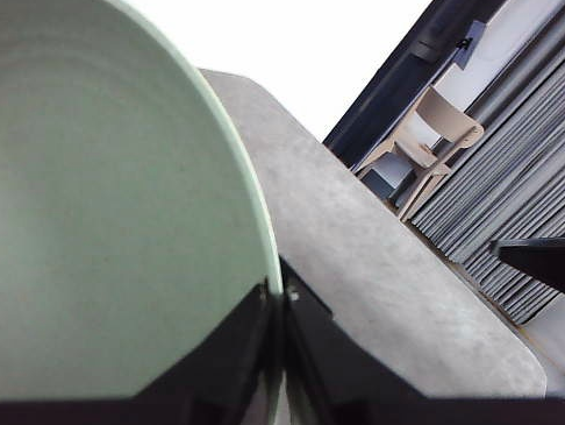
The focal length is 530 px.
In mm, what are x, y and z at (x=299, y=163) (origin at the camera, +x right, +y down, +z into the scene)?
(32, -92, 985)

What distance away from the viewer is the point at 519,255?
404 mm

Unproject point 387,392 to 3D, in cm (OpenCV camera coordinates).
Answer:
(1.6, 2.7, 8.1)

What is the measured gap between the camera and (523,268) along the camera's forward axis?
40.3 centimetres

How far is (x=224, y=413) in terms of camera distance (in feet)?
0.25

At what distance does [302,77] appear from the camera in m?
1.29

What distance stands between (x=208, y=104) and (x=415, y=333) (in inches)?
26.90

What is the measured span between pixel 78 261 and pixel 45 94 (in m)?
0.06

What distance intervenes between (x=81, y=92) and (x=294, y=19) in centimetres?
99.9

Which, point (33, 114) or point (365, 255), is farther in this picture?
point (365, 255)

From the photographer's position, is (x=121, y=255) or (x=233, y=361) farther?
(x=121, y=255)

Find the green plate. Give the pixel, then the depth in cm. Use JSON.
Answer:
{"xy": [71, 214], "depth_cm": 19.2}

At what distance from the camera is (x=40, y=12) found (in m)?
0.16

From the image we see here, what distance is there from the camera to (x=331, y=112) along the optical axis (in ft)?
5.11

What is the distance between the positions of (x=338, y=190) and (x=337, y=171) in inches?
3.38

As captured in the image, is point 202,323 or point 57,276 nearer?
point 202,323

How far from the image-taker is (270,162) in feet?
2.95

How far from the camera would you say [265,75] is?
46.22 inches
